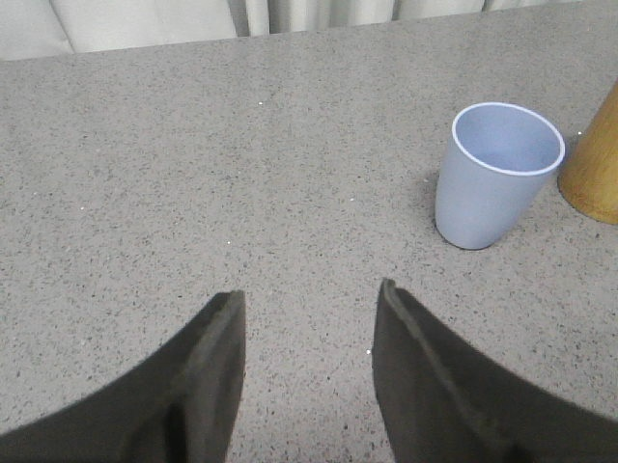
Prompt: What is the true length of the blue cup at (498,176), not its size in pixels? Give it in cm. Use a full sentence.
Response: The span of the blue cup at (498,176) along its longest direction is 11.7 cm.

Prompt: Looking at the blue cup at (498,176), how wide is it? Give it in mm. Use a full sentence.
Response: The breadth of the blue cup at (498,176) is about 76 mm.

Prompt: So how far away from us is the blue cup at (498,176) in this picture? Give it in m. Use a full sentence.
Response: From the lens, the blue cup at (498,176) is about 0.315 m away.

